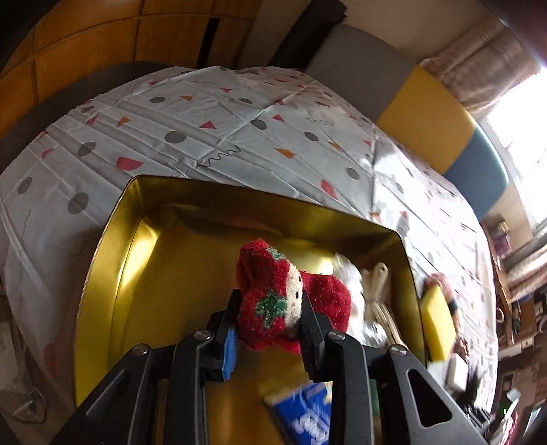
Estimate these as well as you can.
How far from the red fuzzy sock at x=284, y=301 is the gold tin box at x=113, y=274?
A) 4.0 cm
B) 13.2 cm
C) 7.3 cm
B
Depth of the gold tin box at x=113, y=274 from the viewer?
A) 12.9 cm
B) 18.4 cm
A
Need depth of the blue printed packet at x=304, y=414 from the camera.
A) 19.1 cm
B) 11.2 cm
B
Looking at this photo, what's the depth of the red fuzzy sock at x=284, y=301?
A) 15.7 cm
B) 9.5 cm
B
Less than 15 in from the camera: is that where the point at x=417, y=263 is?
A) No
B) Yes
B
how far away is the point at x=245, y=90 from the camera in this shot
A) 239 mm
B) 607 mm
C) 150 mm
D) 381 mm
D
